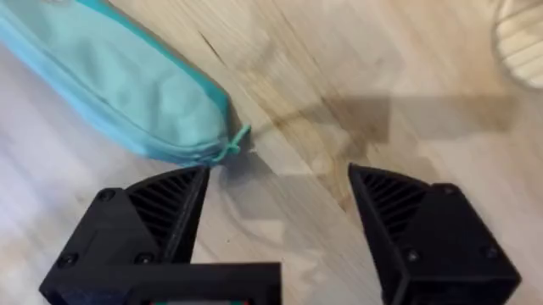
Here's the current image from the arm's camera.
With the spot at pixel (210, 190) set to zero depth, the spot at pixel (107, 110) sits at -8.7 cm.
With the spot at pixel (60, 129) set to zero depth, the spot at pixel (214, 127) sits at -7.1 cm.
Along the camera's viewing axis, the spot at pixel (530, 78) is 23.7 cm out.
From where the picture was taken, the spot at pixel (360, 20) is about 25.5 cm away.
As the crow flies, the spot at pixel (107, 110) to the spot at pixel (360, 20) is 20.6 cm.
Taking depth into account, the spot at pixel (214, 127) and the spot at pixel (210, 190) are 8.1 cm apart.
